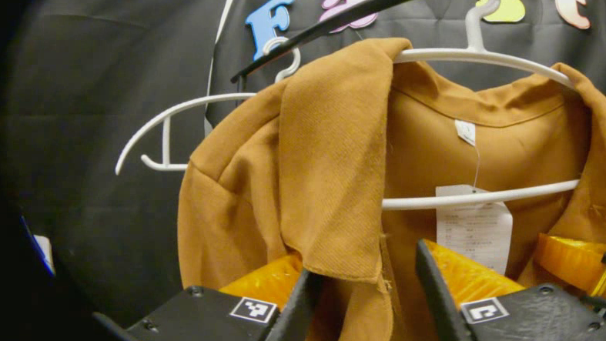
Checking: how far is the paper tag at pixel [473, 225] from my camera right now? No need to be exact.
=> 13 centimetres
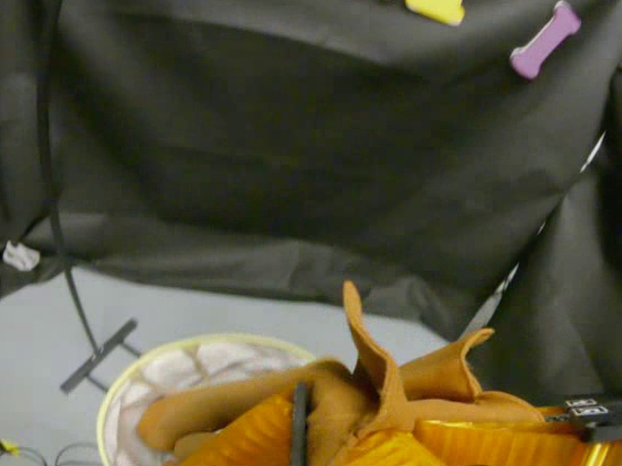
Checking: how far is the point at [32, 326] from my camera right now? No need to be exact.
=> 83 centimetres
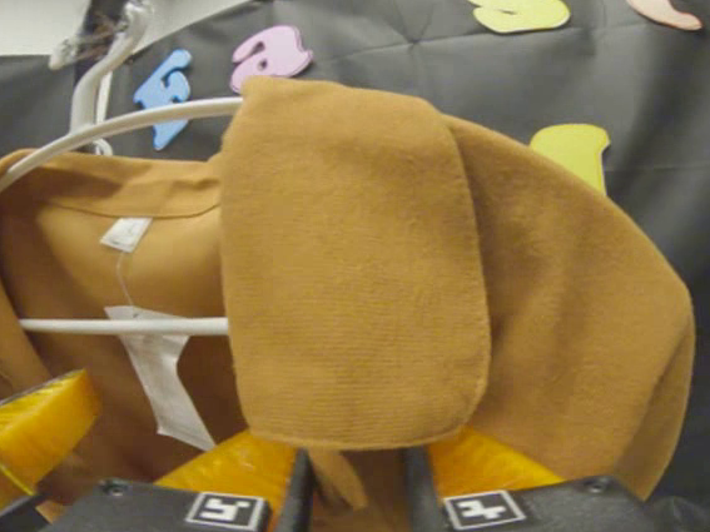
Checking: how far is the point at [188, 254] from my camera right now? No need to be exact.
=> 13 centimetres
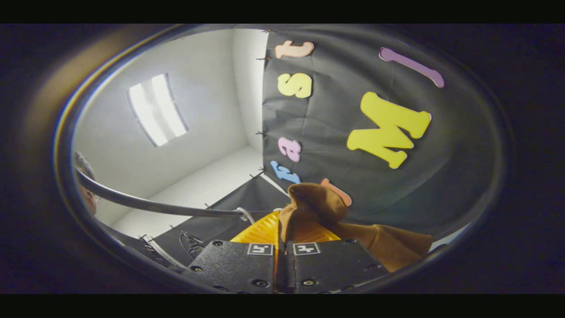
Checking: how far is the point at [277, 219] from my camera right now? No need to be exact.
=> 12 centimetres
